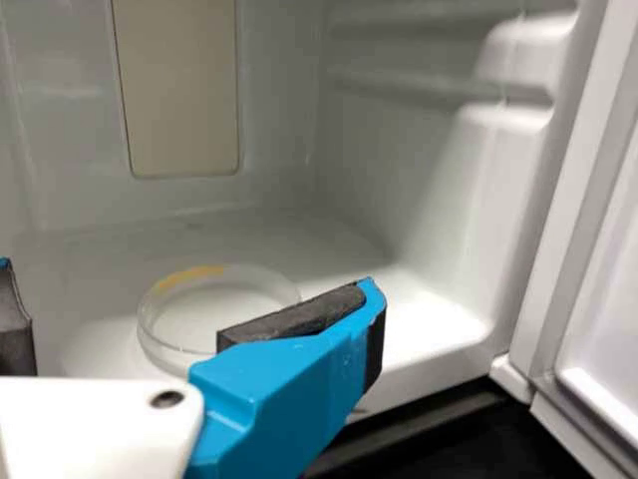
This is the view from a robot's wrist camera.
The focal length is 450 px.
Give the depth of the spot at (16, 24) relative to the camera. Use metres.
0.361 meters
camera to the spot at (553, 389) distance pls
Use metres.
0.258 meters
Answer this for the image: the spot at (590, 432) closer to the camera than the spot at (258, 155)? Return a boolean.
true
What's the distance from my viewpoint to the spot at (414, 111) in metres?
0.348 meters
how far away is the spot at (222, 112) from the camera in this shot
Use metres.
0.459 meters
